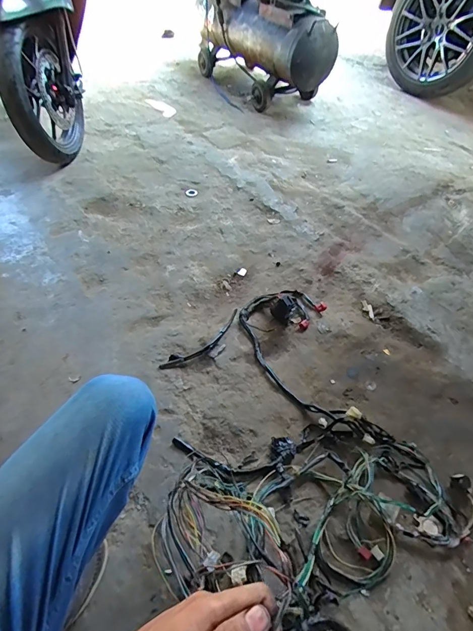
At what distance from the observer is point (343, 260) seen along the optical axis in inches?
49.46

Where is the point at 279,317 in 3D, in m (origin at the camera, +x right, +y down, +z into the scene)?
(0.119, 0.005, 1.052)

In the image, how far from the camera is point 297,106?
2103 mm

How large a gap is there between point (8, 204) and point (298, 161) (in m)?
1.196

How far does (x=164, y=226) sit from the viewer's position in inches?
51.42

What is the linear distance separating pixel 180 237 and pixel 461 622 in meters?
1.161

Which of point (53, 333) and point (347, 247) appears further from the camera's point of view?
point (347, 247)

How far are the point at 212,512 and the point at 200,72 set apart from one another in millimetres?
2465

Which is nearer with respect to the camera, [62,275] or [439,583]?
[439,583]

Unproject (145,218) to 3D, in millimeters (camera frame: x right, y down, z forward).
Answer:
(-321, -342, 1331)

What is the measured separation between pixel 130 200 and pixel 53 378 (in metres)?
0.787

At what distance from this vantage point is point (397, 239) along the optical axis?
1381 millimetres

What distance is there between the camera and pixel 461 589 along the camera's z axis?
2.222 ft

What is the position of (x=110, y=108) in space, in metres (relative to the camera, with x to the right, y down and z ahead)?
(-0.710, -1.166, 2.119)

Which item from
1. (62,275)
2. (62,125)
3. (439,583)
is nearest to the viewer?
(439,583)

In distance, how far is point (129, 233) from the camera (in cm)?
126.6

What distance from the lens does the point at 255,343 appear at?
1.018 metres

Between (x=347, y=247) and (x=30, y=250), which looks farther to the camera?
(x=347, y=247)

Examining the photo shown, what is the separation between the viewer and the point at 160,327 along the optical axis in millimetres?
1010

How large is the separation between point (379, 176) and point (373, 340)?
943 millimetres

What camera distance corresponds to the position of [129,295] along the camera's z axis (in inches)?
42.39

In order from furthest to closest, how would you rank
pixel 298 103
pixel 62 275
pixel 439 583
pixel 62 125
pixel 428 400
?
1. pixel 298 103
2. pixel 62 125
3. pixel 62 275
4. pixel 428 400
5. pixel 439 583

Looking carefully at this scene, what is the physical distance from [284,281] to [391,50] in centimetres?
198.4
